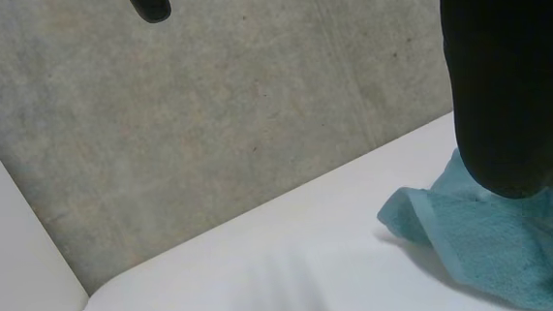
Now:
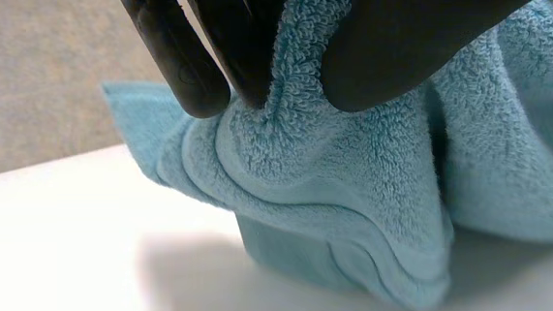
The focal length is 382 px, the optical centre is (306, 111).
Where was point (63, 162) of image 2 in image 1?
[213, 234]
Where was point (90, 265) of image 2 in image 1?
out of view
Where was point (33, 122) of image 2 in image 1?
[180, 201]
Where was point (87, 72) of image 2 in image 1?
[217, 144]
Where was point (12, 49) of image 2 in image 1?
[151, 139]
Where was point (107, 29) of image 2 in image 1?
[227, 100]
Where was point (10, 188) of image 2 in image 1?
[180, 272]
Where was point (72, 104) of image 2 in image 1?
[209, 177]
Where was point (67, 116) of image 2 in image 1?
[207, 190]
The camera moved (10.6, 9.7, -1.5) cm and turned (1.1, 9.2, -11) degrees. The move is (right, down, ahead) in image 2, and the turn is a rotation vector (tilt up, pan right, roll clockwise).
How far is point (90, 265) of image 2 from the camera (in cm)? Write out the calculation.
Same point in image 1: out of view, so can't triangulate
Depth by eye ≈ 38.4 cm
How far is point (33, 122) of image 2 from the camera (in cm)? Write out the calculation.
Same point in image 1: (180, 201)
Lens distortion: small
With the camera's turn undone = (180, 201) rotated by (-1.1, -9.2, 11) degrees = (90, 182)
Parallax in y = 182 − 122 = 60 px
Pixels from centre = 182 − 111 = 71 px
Depth = (focal length × move down − pixels from centre × move ahead) / parallax = (382 × 9.7 − 71 × (-1.5)) / 60 = (3705.4 − (-106.5)) / 60 = 3811.9 / 60 = 63.5 cm
